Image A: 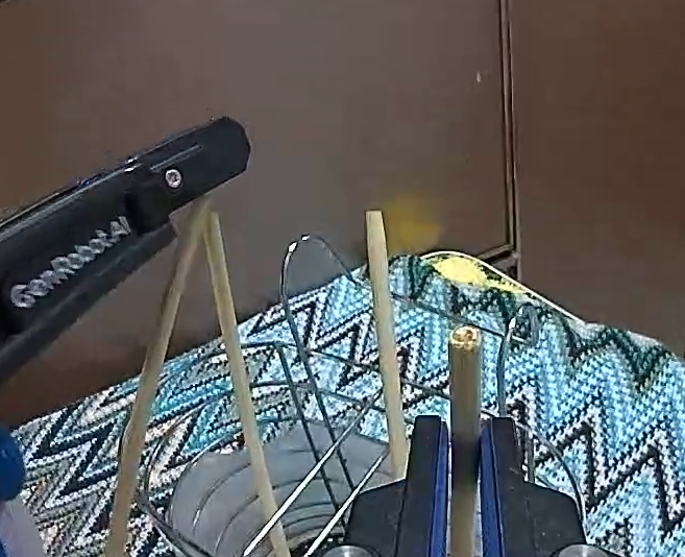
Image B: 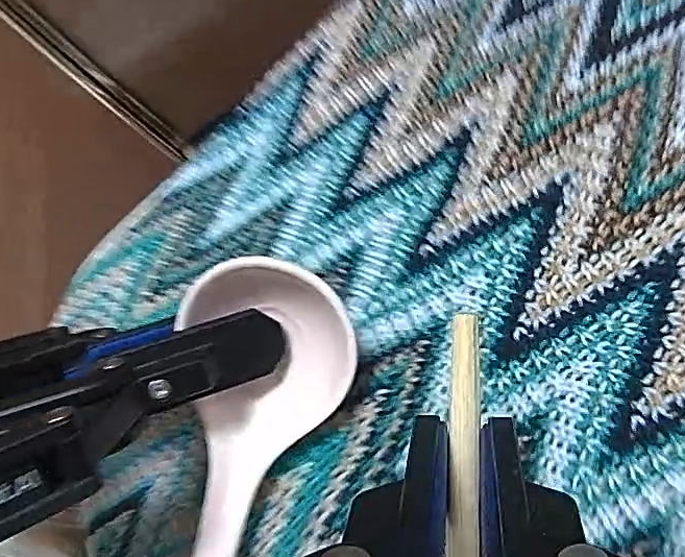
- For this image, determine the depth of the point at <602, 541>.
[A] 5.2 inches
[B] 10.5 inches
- A
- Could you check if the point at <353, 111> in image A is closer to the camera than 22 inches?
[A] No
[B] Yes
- B
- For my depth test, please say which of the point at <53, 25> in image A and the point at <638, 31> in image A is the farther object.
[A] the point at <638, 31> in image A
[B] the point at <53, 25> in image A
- A
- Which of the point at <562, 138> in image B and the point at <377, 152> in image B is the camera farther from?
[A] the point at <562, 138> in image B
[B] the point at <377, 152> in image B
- B
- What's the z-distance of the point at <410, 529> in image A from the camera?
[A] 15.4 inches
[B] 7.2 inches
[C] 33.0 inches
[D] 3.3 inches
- D
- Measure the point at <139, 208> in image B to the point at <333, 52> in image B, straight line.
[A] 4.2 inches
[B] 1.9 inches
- A
